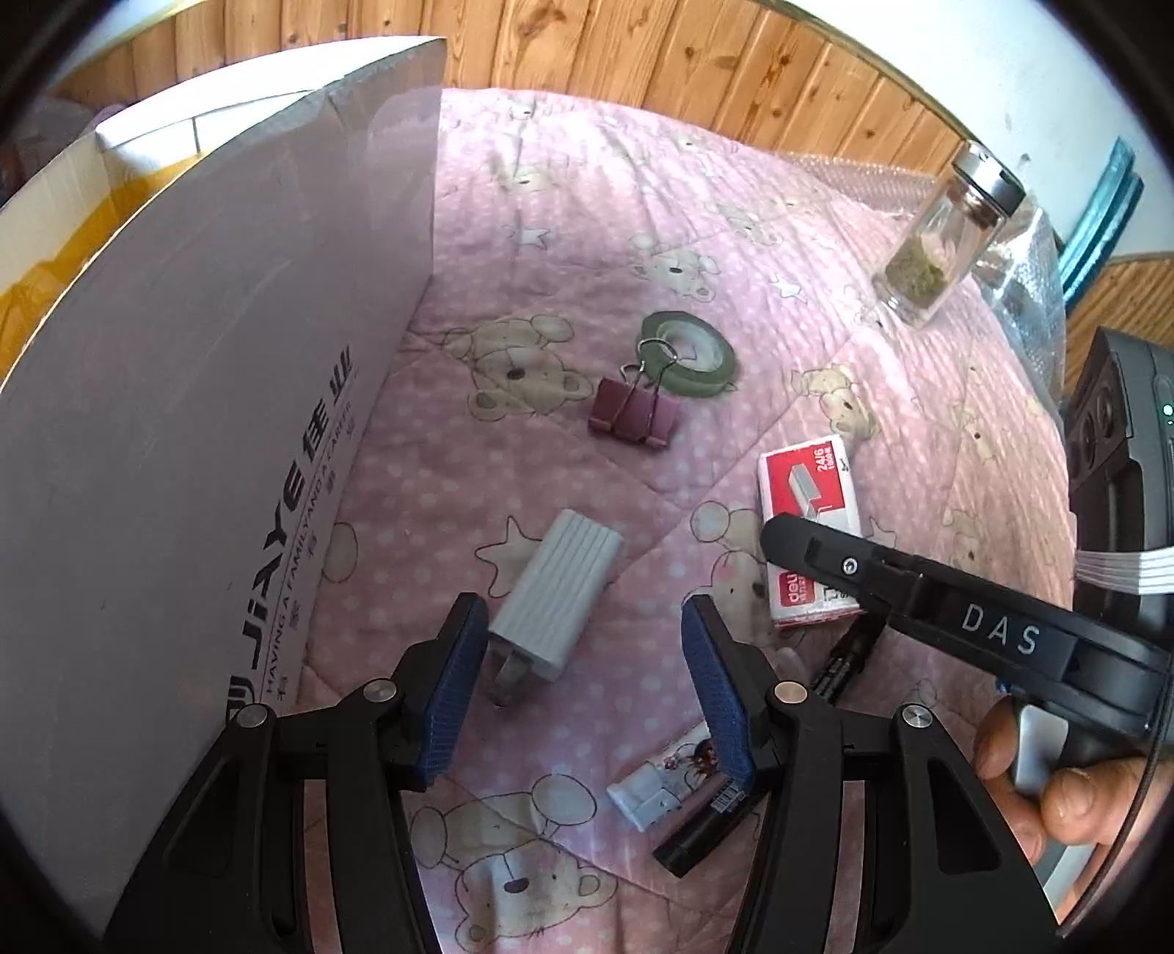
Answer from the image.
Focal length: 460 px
Q: Tell me how far into the scene the black marker at (844, 663) sits, measured from the camera. Tell me briefly.
A: Roughly 140 mm.
Q: I want to know how far the small white packet at (665, 782) is from the camera. Answer in a sentence.
A: Its depth is about 114 mm.
Q: Would the grey charger plug at (555, 604) make it through a 10 mm-wide passage? True or false?
A: False.
